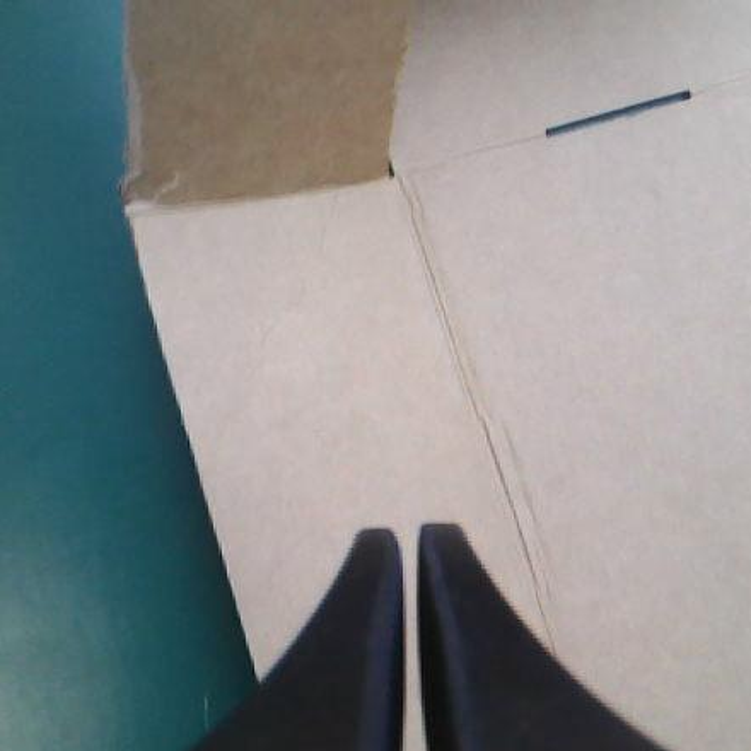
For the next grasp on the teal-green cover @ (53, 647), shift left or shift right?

left

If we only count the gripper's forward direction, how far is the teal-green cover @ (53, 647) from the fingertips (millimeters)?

127

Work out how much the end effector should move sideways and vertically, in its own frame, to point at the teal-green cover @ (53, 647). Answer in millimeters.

left: 113; down: 112

